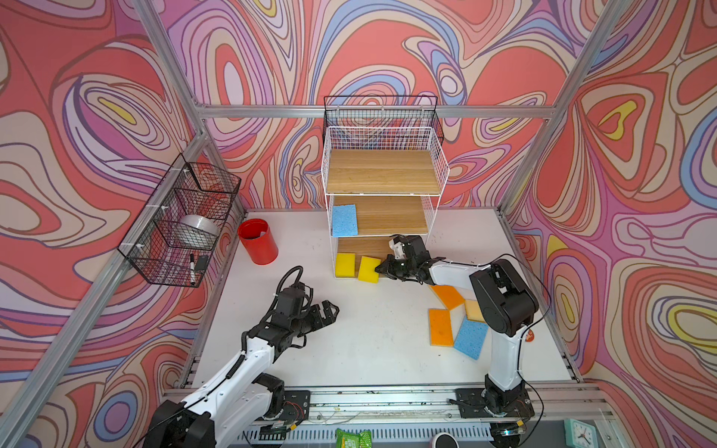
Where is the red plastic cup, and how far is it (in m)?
(257, 239), 0.940 m
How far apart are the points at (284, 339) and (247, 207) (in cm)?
82.8
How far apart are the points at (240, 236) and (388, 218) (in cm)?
51.2
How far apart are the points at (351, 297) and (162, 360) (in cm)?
57.3
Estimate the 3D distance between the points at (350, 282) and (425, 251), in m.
0.317
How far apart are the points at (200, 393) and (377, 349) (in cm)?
51.7
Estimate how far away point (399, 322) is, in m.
0.902
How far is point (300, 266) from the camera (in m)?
0.713
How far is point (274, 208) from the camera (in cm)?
127.3
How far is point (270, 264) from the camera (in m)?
1.046
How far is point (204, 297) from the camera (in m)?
0.972
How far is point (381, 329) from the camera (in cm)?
88.7
